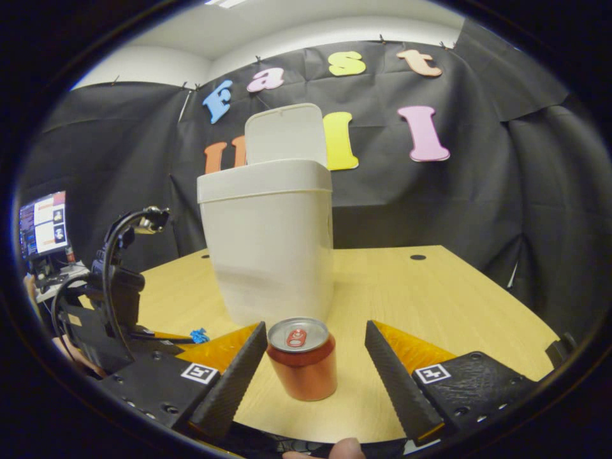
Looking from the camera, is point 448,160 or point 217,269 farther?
point 448,160

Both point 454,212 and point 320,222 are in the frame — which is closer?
point 320,222

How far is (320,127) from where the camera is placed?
1.278 ft

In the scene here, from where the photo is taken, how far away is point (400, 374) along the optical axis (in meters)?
0.06

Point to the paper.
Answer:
[199,335]

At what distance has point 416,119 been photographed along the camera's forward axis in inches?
23.80

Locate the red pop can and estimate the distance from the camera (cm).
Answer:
(301,360), 12.1 cm

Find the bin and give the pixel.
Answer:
(268, 248)

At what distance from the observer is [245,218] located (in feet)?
0.88

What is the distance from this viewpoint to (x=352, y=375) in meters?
0.18

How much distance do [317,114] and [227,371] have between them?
0.49 m

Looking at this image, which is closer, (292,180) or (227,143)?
(292,180)

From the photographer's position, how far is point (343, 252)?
29.67 inches

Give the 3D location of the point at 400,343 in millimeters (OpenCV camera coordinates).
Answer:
(56, 78, 95)

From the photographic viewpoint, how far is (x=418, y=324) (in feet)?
0.86

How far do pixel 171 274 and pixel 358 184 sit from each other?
80.9 centimetres

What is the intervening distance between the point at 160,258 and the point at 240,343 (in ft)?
3.96

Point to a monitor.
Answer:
[42,223]

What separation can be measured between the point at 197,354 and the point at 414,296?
40.8 centimetres

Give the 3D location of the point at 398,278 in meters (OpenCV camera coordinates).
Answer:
(0.231, 0.140, 0.457)

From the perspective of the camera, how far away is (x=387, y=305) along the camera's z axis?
13.60 inches
